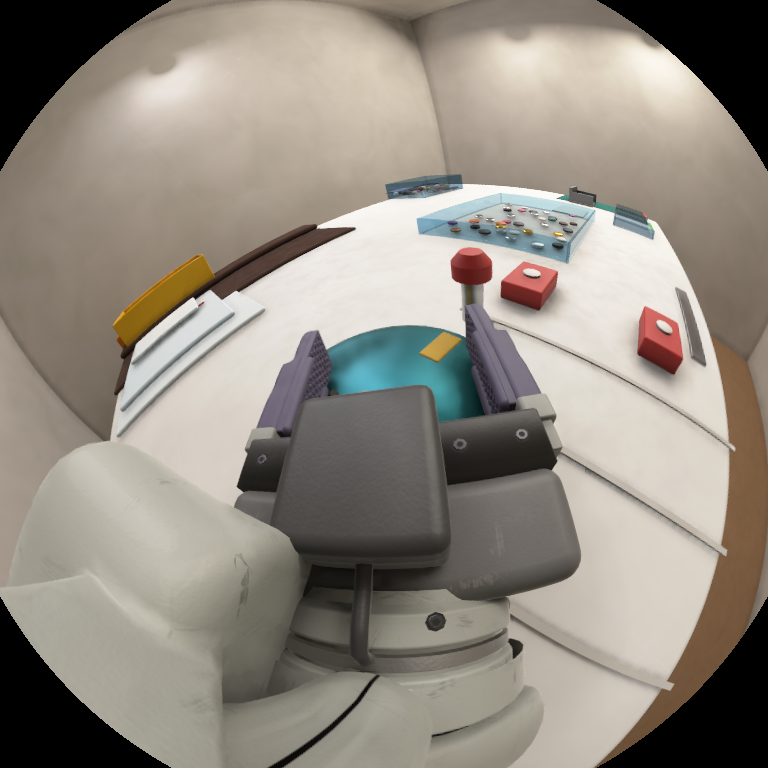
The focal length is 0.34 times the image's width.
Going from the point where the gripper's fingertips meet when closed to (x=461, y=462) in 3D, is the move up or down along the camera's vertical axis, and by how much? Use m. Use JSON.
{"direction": "down", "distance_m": 0.049}

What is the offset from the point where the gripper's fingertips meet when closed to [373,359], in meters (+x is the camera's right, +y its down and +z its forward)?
(-0.013, 0.013, 0.019)

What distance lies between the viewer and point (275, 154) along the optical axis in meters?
1.019

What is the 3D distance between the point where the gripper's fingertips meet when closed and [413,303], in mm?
222

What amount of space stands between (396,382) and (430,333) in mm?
49

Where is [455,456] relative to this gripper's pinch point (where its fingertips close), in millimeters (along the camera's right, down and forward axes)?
(13, 48, -90)

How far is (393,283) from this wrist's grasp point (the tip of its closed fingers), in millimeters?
293

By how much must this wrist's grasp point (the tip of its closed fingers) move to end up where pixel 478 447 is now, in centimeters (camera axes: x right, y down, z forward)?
(1.9, 4.6, -9.0)

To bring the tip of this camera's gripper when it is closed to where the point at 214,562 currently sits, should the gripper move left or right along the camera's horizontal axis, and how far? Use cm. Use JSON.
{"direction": "left", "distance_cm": 2.5}

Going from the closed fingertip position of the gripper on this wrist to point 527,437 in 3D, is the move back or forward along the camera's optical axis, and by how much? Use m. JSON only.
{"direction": "back", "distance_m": 0.092}

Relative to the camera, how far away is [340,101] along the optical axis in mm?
1010

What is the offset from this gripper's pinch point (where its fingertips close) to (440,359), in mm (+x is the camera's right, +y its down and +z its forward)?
(29, 14, 5)

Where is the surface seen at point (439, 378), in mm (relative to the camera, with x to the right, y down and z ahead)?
(32, -3, 151)

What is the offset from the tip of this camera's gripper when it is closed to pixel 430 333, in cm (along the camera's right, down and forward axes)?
(2.7, -0.7, 2.6)

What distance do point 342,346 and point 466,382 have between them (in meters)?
0.095

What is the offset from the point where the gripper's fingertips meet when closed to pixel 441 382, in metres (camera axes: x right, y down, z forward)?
(0.027, 0.028, -0.007)

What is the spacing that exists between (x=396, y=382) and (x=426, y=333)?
4.9 cm

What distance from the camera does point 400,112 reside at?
4.252ft

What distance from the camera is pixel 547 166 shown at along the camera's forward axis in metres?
1.261

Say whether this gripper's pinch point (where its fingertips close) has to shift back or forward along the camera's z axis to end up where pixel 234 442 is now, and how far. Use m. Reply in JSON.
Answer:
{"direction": "forward", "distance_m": 0.096}
